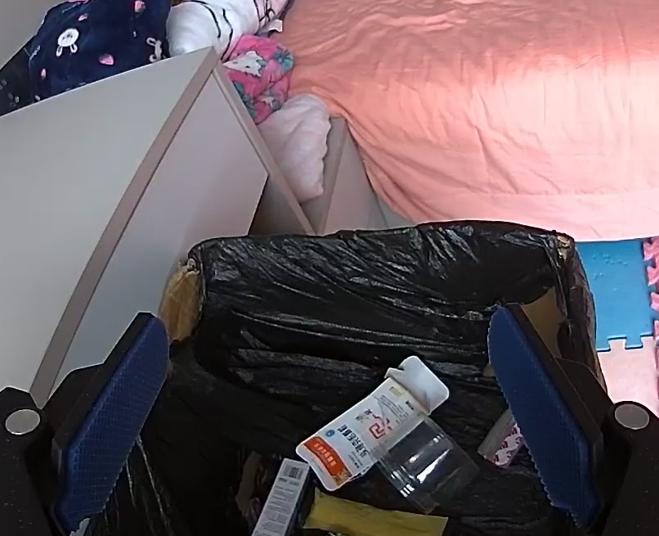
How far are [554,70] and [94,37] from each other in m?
0.738

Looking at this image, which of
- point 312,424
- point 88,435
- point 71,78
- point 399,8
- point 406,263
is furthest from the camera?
point 399,8

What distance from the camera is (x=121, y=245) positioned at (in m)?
0.360

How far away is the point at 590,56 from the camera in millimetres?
701

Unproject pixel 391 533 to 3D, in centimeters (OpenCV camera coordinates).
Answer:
(5.5, 24.4, 41.1)

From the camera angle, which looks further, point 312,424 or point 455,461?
point 312,424

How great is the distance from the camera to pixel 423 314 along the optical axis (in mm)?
410

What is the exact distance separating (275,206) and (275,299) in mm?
207

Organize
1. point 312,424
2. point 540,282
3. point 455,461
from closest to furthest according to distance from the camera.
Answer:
point 540,282 < point 455,461 < point 312,424

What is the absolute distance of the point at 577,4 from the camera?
77.8cm

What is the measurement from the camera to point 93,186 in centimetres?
38.6

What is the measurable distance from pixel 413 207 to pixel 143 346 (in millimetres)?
906

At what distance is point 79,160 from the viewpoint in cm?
42.4

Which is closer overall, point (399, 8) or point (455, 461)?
point (455, 461)

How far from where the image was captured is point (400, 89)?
815 mm

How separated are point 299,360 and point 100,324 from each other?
0.203 m

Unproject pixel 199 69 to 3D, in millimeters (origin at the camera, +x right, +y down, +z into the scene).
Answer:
(-129, -191, 453)

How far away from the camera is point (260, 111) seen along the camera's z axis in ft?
2.603

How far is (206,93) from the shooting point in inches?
18.26

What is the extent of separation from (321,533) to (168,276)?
0.919ft

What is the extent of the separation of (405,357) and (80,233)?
31.3 cm

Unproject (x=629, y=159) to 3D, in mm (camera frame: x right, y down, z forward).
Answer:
(538, -174, 771)

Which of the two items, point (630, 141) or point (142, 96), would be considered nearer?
point (142, 96)
